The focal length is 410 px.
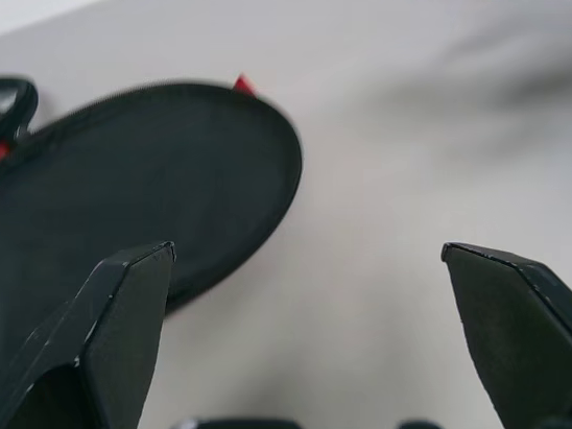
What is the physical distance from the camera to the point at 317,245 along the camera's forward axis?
7.53 inches

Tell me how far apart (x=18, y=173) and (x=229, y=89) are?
0.459 feet

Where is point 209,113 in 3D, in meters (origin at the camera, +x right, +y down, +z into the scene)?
(-0.049, -0.064, 0.261)

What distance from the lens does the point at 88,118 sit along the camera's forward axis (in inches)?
10.52

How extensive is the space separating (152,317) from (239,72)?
244mm

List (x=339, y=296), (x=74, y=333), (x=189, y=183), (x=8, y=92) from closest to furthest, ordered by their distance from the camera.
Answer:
(x=74, y=333) < (x=339, y=296) < (x=189, y=183) < (x=8, y=92)

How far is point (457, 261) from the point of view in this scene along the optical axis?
10.1 cm

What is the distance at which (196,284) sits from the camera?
180 millimetres

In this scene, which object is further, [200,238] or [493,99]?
[493,99]

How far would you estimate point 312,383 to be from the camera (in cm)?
14.5

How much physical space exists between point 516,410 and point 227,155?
190mm

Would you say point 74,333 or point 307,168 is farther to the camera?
point 307,168

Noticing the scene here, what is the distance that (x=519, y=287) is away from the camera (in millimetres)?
74

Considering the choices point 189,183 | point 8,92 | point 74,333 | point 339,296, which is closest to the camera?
point 74,333

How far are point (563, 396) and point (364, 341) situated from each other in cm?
8.7

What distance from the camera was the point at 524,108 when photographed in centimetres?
24.9

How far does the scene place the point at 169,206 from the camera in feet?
0.696

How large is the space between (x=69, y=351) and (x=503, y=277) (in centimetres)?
7.7

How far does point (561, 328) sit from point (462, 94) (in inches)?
8.89

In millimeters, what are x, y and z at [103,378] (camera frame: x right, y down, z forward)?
(-28, 25, 61)

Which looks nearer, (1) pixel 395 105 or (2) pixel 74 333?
(2) pixel 74 333

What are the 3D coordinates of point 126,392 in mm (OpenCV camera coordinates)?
(-27, 31, 69)

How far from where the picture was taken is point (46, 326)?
62 mm
